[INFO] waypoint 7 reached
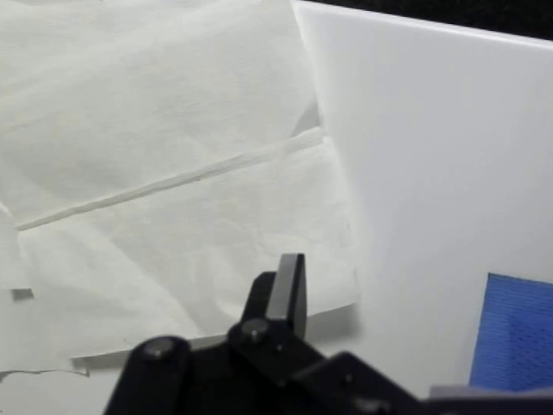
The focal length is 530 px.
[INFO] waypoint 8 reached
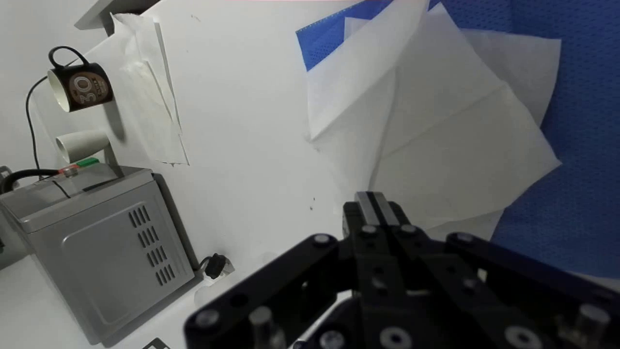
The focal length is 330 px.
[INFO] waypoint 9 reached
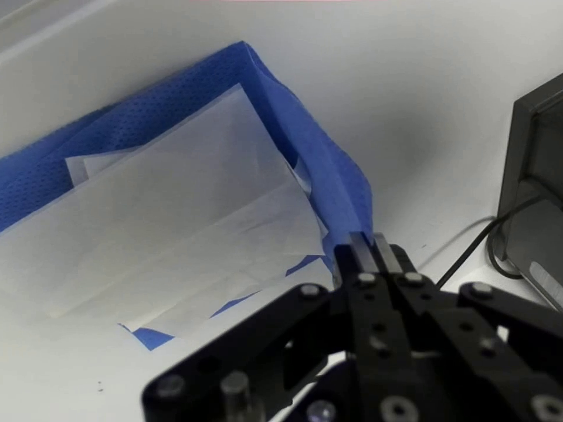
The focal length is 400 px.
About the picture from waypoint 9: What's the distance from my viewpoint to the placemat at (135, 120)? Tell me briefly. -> The depth is 230 mm.
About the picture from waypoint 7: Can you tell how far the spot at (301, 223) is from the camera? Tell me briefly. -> The camera is 264 mm from the spot at (301, 223).
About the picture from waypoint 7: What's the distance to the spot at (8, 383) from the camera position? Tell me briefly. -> It's 375 mm away.
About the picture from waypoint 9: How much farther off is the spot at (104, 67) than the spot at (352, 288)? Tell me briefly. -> I'd say 90 mm.
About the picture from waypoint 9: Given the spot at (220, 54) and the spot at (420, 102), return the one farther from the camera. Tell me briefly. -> The spot at (420, 102).
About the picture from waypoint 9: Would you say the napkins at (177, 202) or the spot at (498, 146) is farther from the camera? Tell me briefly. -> Looks like the spot at (498, 146).
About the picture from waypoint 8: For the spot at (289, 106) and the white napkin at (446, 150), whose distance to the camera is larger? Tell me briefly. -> The spot at (289, 106) is more distant.
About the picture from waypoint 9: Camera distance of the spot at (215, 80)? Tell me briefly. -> Somewhere near 230 mm.
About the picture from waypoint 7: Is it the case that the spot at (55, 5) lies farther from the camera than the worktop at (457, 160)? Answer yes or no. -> Yes.
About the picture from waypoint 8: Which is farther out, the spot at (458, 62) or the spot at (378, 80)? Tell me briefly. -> The spot at (378, 80) is the more distant one.
